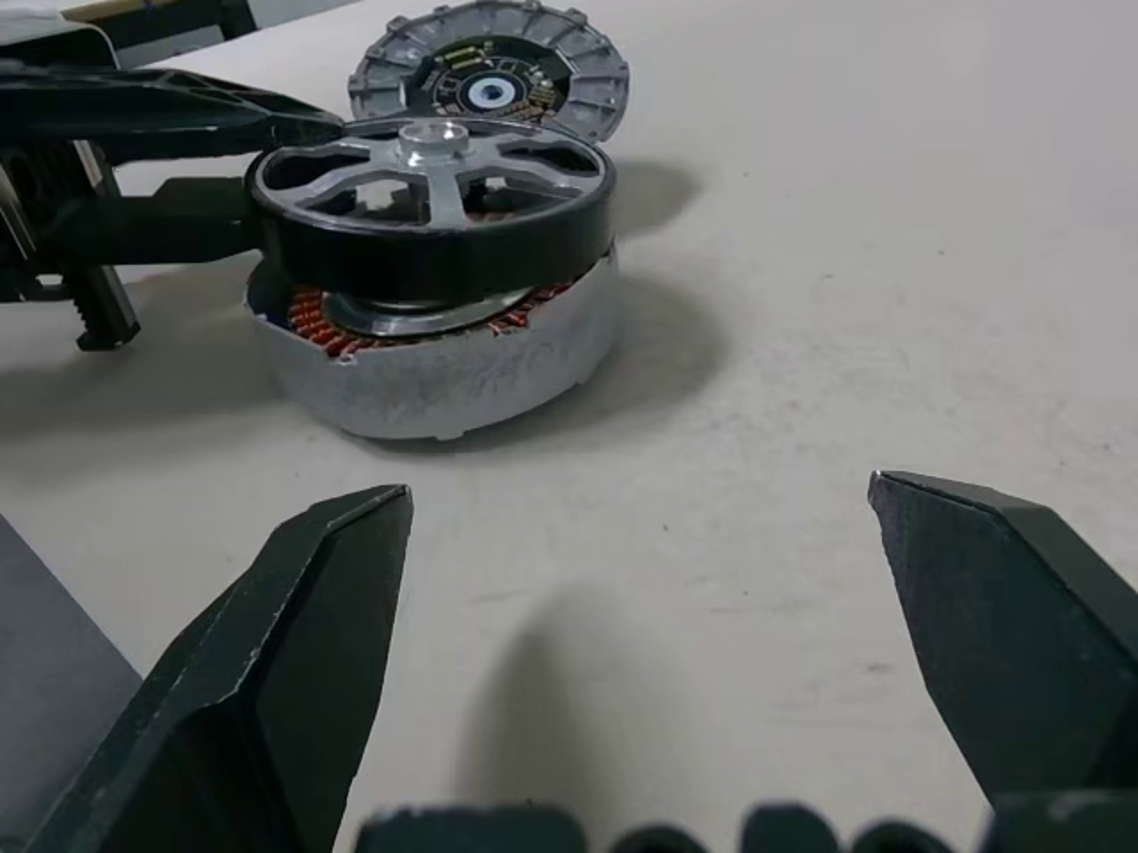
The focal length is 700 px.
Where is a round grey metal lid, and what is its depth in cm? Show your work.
Position in the image: (527, 61)
Edge pixels: (366, 51), (628, 76)
Size in the image = √((628 - 366)² + (76 - 51)²) = 263 px
Real size ≈ 8.8 cm
Depth = focal length · real size / size in the image = 700 · 8.8 / 263 = 23.4 cm
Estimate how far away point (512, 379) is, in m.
0.152
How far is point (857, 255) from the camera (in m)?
0.200
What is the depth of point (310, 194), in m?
0.154
